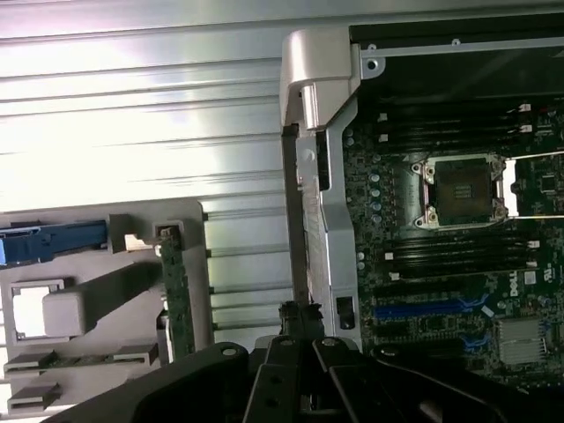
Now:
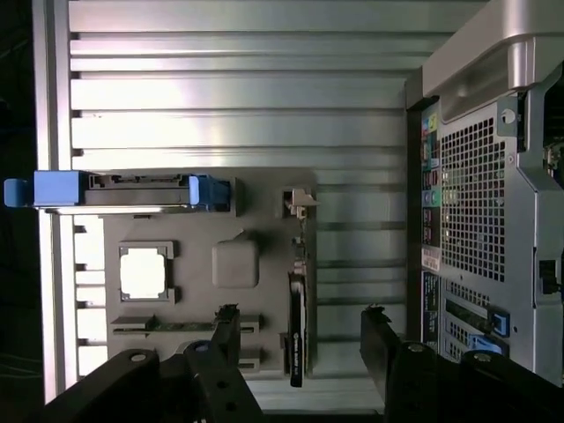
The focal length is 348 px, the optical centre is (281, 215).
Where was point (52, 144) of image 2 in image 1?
out of view
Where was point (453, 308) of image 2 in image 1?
hidden
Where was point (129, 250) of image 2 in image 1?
[22, 290]
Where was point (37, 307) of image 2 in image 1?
hidden
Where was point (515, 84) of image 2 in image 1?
[309, 125]
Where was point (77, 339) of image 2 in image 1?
out of view
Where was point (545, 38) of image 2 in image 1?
[324, 82]
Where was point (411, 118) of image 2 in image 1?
[285, 144]
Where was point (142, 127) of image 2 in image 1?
[30, 169]
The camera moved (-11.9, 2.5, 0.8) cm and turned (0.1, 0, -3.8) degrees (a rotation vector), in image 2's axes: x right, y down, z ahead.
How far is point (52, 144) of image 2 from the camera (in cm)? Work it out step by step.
Match in image 1: out of view, so can't triangulate
Depth ~ 35.8 cm
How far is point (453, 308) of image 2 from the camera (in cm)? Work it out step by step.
Match in image 1: hidden, so can't triangulate
Depth ~ 32.5 cm
